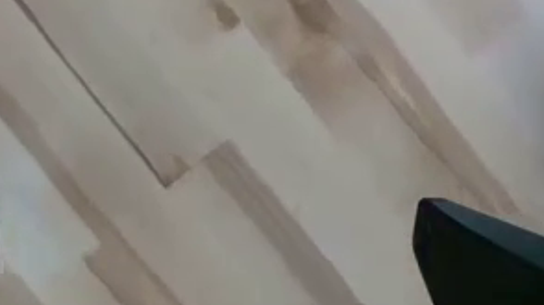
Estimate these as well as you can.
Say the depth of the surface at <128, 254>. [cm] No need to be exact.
About 31cm
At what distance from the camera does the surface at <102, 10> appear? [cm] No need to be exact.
About 31cm
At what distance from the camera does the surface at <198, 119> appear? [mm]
About 319mm
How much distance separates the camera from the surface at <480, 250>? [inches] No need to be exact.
About 4in
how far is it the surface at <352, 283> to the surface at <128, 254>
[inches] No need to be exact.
About 5in
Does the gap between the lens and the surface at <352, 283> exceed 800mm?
No
